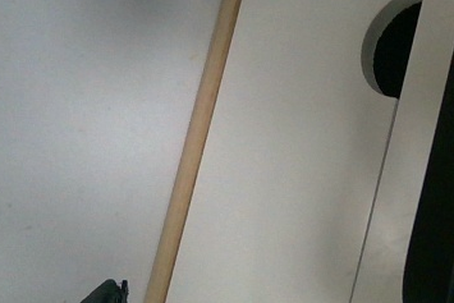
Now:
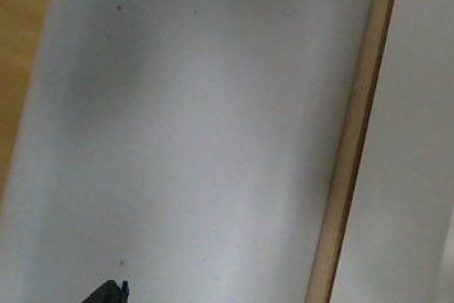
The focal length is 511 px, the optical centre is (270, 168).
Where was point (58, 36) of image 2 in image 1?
out of view
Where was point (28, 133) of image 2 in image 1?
out of view
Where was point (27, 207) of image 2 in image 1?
out of view
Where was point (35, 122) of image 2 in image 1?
out of view
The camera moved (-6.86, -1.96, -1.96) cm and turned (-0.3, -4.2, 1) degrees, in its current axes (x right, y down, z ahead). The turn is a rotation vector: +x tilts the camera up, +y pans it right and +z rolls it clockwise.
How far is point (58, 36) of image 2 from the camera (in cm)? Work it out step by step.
Same point in image 1: out of view, so can't triangulate
Depth ≈ 18.5 cm
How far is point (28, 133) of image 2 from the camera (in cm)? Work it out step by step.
Same point in image 1: out of view, so can't triangulate
Depth ≈ 18.1 cm
